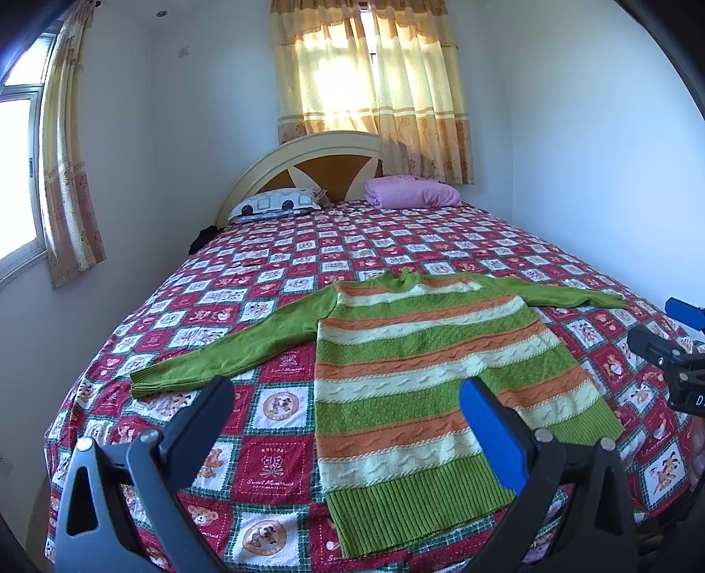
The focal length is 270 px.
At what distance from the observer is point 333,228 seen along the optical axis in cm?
118.9

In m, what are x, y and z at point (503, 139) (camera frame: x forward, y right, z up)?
(1.770, 1.419, 1.434)

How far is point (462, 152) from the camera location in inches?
69.47

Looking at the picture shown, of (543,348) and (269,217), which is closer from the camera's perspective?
(543,348)

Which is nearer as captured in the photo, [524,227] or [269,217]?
[269,217]

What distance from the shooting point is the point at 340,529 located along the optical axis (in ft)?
0.620

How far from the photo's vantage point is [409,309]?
526 millimetres

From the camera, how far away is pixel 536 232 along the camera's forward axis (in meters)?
1.807

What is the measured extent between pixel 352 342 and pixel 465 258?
1.632 feet

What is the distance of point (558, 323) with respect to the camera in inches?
15.91

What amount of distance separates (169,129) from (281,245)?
1.734m

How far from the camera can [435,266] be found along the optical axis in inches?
27.62

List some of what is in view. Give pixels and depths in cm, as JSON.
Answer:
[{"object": "pink pillow", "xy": [412, 193], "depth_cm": 145.8}]

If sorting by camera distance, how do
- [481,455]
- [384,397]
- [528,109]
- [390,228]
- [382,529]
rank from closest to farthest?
[382,529]
[481,455]
[384,397]
[390,228]
[528,109]

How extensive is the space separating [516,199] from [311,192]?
1828 millimetres

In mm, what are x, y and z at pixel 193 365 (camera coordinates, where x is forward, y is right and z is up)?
(421, -271, -115)

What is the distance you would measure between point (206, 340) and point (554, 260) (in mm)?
1029

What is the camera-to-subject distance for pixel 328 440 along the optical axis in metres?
0.283
